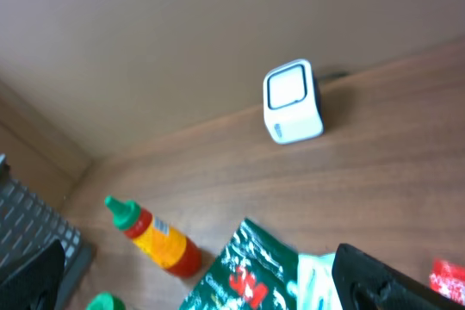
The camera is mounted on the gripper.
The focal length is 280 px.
<question>Would you say the red-and-yellow sauce bottle is wider than 120 millimeters? (Y/N)</question>
<answer>N</answer>
<question>The white scanner is how far from the camera? Report lengths in mm.</question>
<answer>472 millimeters</answer>
<question>Estimate how far from the lens the red-and-yellow sauce bottle is. Report lengths in mm.</question>
<answer>385 millimeters</answer>
